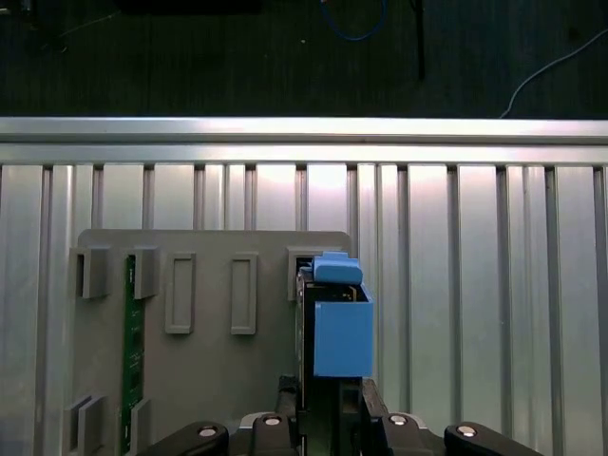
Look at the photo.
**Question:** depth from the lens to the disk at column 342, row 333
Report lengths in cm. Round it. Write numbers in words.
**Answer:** Twelve centimetres

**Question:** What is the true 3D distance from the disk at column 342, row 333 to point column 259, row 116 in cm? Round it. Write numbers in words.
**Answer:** One hundred eight centimetres

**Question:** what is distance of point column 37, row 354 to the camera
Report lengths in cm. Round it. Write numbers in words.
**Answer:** Twenty-eight centimetres

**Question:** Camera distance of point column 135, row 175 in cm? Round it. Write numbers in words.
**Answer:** Twenty-nine centimetres

